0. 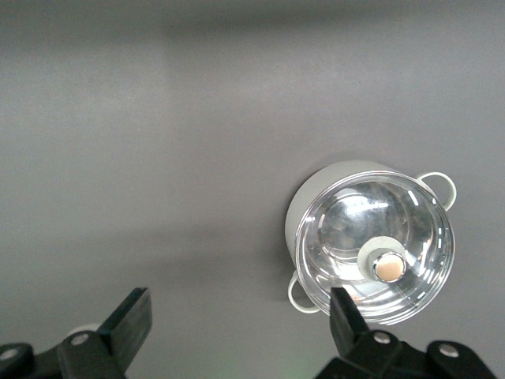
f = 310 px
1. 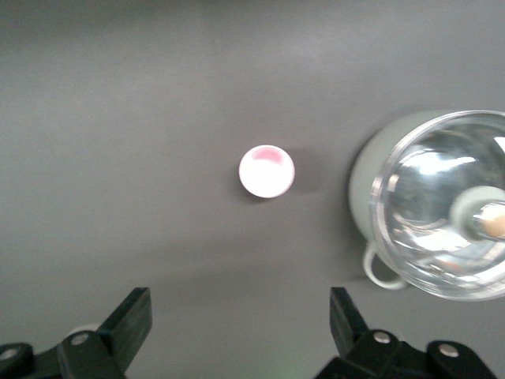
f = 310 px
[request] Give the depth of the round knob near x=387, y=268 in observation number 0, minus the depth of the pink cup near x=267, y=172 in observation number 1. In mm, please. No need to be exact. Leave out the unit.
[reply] -111
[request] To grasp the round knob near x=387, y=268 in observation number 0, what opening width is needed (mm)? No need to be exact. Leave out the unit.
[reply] 40
